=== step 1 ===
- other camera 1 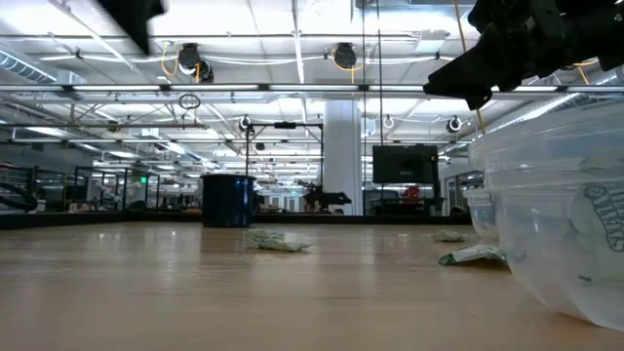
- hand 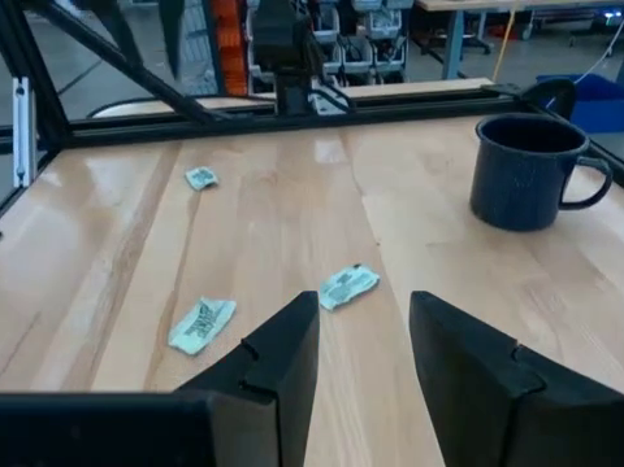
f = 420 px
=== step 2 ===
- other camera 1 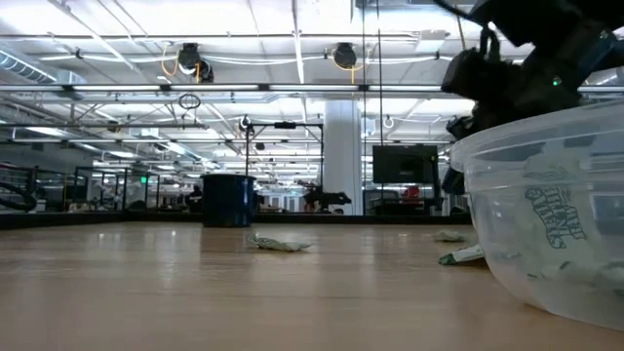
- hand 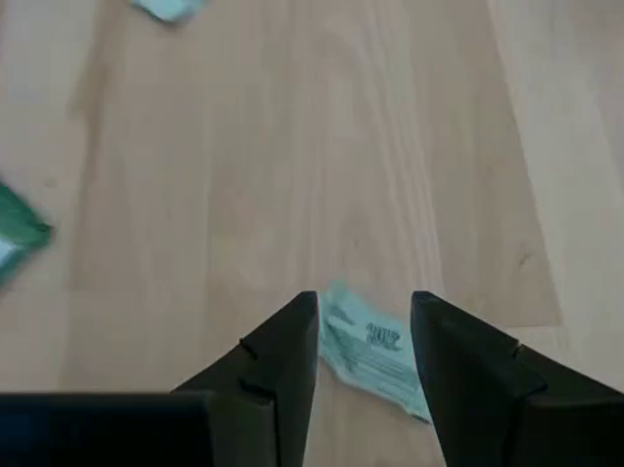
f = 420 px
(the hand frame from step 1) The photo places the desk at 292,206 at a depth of 0.476 metres.
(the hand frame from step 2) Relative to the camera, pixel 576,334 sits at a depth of 0.162 metres.
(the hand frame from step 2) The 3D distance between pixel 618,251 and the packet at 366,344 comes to 0.121 metres.
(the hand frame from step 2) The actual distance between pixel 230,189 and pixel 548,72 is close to 0.171 metres.
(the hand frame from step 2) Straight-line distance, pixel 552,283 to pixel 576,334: 0.021 metres.
